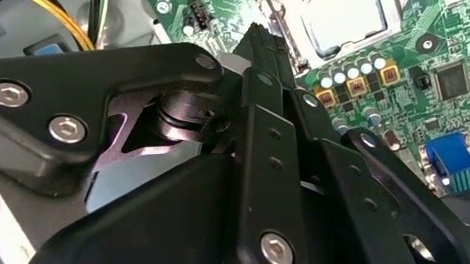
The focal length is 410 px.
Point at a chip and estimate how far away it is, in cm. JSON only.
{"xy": [452, 79], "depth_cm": 22.6}
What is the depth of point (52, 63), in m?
0.086
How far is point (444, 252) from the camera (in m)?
0.091
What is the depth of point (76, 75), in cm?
8.7
